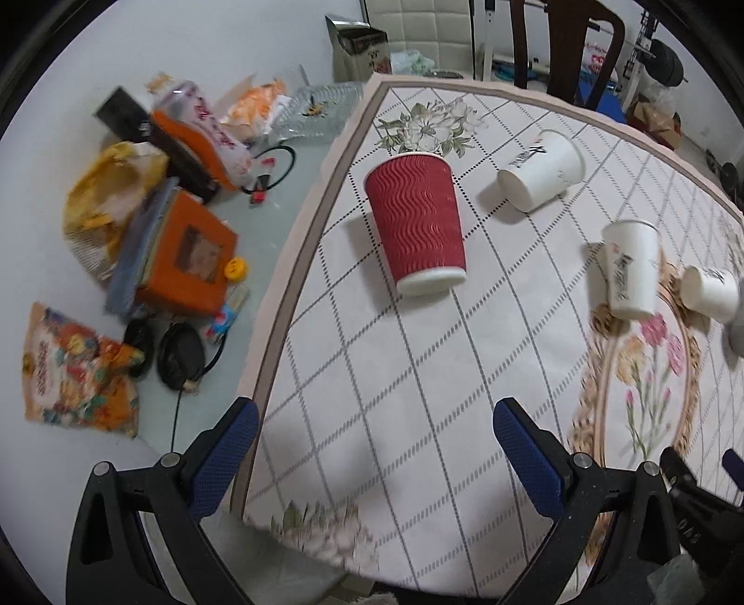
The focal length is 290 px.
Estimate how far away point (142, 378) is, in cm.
32.8
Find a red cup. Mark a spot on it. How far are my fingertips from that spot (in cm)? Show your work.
Where the fingertips would meet: pixel (373, 390), depth ≈ 13.1 cm
Red cup: pixel (416, 228), depth ≈ 21.6 cm
Forward = object depth − fingertip depth = 21.6 − 13.1 = 8.5 cm
Right of the fingertips ≈ 3.4 cm
Down from the fingertips ≈ -10.3 cm
Distance = √(forward² + right² + down²) = √(8.5² + 3.4² + (-10.3)²) = 13.8 cm
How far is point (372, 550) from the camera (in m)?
0.214
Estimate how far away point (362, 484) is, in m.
0.236
